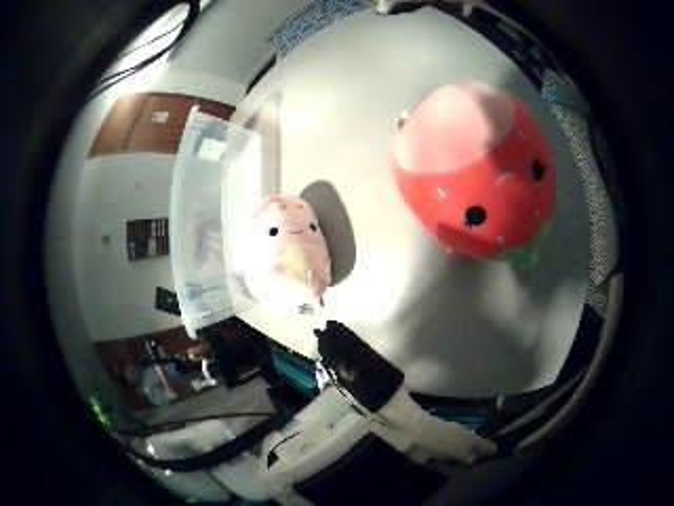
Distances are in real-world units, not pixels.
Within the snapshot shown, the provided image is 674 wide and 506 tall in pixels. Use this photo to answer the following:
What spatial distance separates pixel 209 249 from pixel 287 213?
0.595ft

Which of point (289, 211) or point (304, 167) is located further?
point (304, 167)

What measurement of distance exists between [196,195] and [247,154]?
155 millimetres

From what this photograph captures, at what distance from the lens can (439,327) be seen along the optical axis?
141mm

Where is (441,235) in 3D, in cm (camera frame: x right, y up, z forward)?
(7.3, 1.0, 9.4)

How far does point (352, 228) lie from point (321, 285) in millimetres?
80

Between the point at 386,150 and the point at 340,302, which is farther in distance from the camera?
the point at 340,302

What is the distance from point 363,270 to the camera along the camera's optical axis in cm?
19.3

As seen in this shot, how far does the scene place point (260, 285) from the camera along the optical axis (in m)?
0.16

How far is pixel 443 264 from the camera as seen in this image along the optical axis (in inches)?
5.41

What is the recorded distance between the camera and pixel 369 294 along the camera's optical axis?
19.0 cm

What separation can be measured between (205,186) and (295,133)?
0.19 meters

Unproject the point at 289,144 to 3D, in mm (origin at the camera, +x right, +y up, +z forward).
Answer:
(-82, 197, 257)

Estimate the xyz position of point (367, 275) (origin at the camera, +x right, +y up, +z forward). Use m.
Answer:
(0.042, -0.032, 0.190)

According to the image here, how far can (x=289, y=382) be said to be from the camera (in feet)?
1.38

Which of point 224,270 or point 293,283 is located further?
point 224,270

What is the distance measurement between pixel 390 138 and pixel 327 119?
11.6 centimetres

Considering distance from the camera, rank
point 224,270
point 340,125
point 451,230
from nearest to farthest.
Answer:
point 451,230
point 340,125
point 224,270

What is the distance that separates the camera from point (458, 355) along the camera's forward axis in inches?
4.94

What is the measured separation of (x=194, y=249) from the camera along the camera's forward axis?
0.21 meters

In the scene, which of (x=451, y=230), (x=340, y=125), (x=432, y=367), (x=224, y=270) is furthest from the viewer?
(x=224, y=270)

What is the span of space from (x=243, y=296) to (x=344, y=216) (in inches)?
9.90

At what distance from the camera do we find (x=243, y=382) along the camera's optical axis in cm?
80.7
